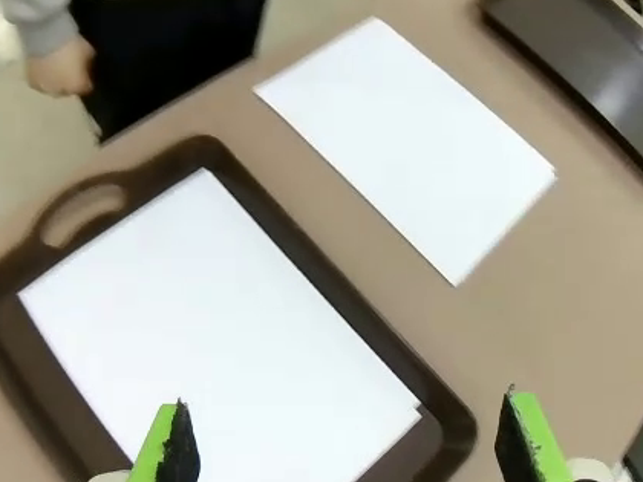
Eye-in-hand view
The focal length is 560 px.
### Measure the straight-line distance from the point at (x=279, y=184) to the point at (x=181, y=140). I need it in millimetres. Number only.
104

### Say which is more distant from the camera: the point at (x=349, y=248) or the point at (x=377, y=49).
point at (x=377, y=49)

### How far back from the lens is the point at (x=35, y=156), in millimetres? Number only.
1490

### What's the distance from my viewpoint to the point at (x=94, y=176), in millimetres? Number only.
467

### How far does the camera sit from the point at (x=545, y=78), in millimetres? Number only.
689

### Please determine how far apart the point at (x=377, y=49) and the point at (x=545, y=78) are. I need it in millimetres. Number only.
243

